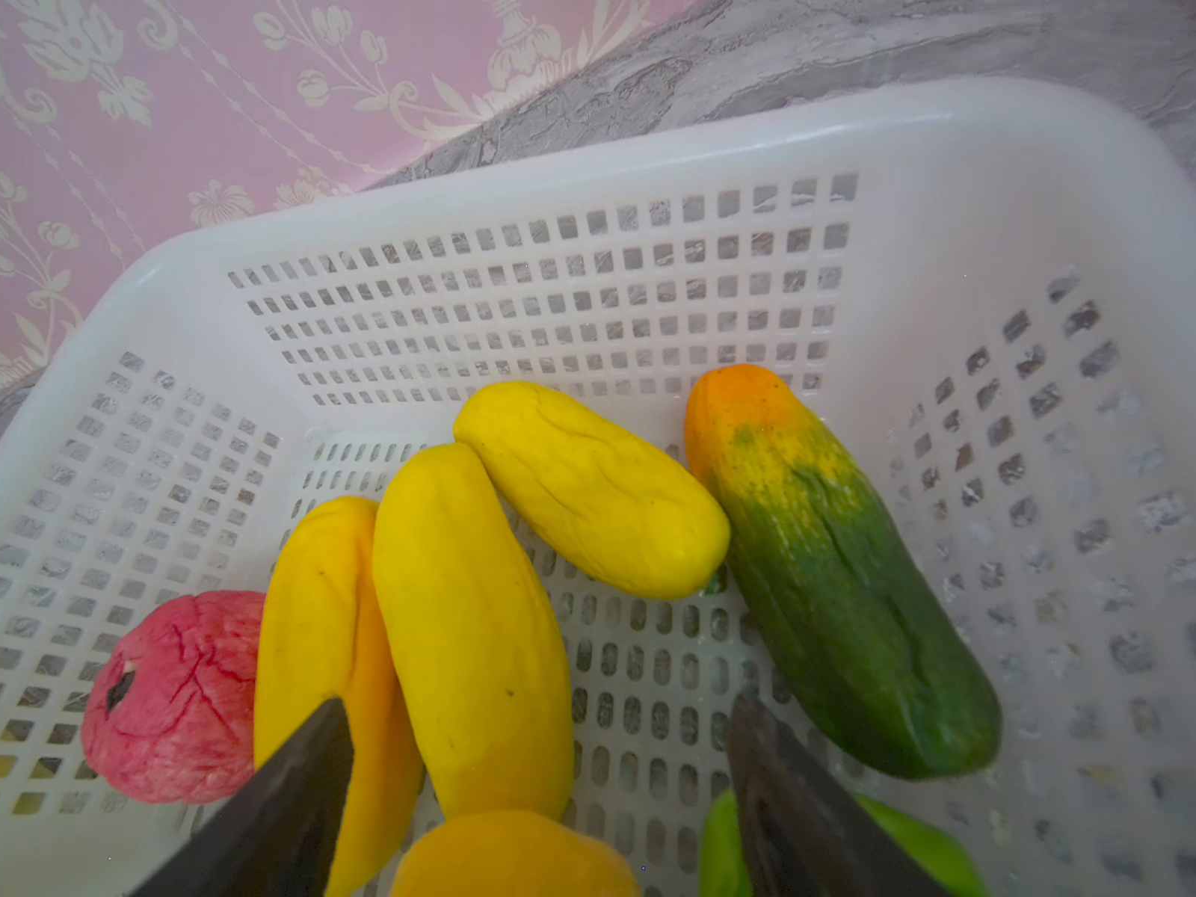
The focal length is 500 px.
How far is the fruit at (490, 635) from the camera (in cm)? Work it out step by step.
Physical size ≈ 5.0 cm
Edge pixels: (394, 664), (555, 616)
Apparent size = √((555 - 394)² + (664 - 616)²) = 168 px
Distance = focal length · physical size / apparent size = 500 · 5.0 / 168 = 14.9 cm
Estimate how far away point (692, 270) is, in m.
0.184
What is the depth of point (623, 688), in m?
0.185
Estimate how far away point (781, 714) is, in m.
0.167
